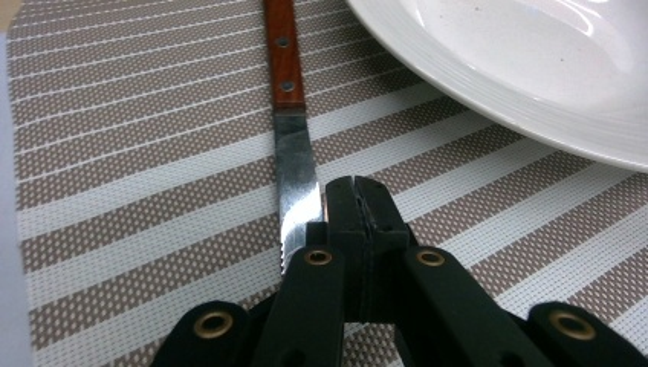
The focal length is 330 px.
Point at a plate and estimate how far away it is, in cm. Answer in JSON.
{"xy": [538, 61], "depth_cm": 15.7}
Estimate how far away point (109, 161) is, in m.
0.117
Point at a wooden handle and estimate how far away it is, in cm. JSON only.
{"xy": [286, 83], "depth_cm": 13.5}
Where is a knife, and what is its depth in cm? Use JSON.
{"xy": [298, 187], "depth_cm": 9.9}
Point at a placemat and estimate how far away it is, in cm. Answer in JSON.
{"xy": [147, 198], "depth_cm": 11.1}
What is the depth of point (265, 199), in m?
0.115
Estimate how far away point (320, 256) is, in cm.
7.2
